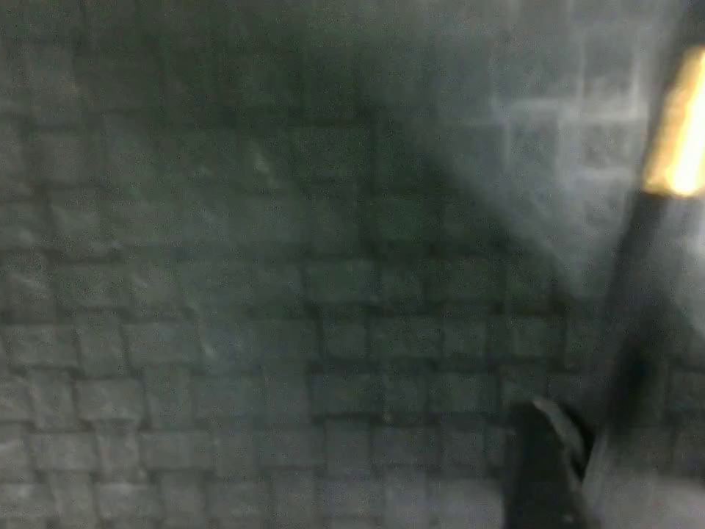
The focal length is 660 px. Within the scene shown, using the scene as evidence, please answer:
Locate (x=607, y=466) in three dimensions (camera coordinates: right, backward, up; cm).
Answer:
(4.6, -11.8, -3.7)

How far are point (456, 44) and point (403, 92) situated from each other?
0.41 inches

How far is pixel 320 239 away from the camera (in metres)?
0.110

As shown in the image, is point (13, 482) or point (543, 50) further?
point (13, 482)

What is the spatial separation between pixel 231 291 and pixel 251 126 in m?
0.028

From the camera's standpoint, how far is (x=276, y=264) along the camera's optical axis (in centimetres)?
11.2

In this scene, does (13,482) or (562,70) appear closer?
(562,70)

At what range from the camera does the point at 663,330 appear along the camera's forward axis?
0.363ft

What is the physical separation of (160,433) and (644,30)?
10.5cm

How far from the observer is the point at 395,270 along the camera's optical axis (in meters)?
0.111

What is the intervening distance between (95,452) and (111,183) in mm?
50

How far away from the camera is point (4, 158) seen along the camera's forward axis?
0.360 feet

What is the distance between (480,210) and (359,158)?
0.070 feet

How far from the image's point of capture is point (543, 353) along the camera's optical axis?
0.372 feet

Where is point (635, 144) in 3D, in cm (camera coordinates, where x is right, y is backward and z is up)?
(4.4, -10.2, 1.9)

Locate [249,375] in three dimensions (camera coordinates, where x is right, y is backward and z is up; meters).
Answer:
(-0.018, -0.118, -0.019)

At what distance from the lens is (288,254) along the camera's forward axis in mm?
111

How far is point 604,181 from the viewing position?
0.104m

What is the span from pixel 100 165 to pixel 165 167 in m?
0.010

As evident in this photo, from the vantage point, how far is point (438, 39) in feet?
0.329
